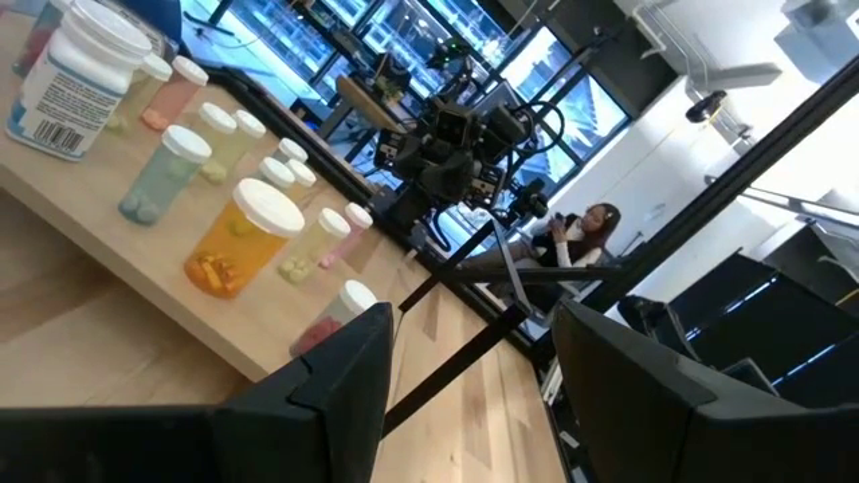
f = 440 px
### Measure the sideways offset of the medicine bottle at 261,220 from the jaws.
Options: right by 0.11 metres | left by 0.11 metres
left by 0.11 metres

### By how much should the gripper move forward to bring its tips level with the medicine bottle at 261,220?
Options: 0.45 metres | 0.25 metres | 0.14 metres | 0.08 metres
0.14 metres

